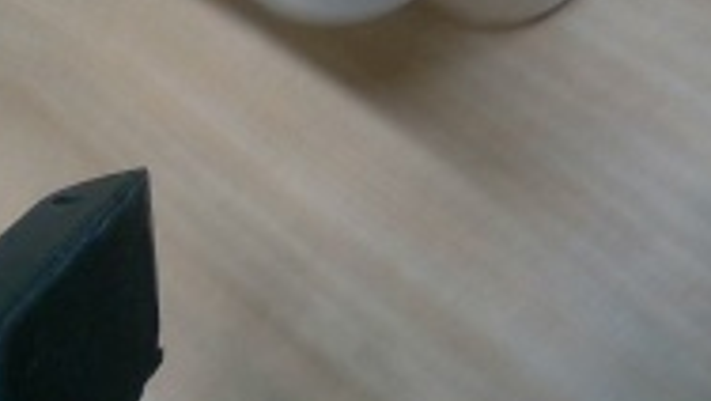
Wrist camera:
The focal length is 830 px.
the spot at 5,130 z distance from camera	6.1 inches
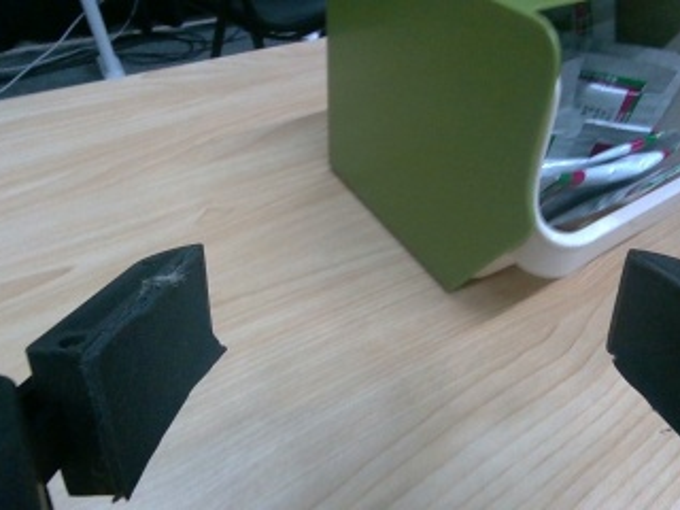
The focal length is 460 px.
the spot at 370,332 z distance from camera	8.2 inches
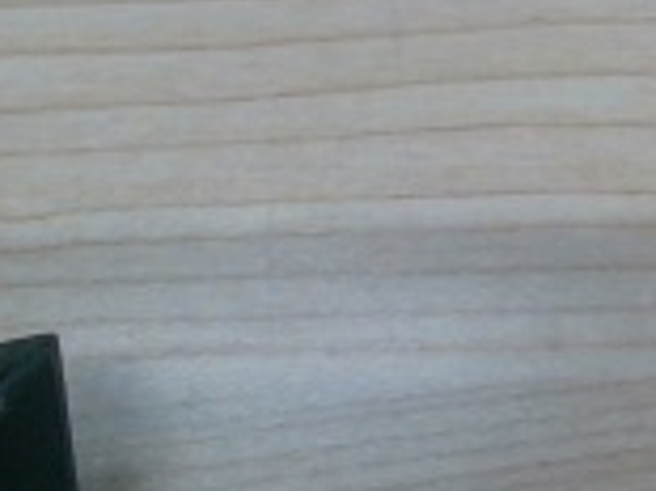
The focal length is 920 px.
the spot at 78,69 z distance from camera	5.2 inches
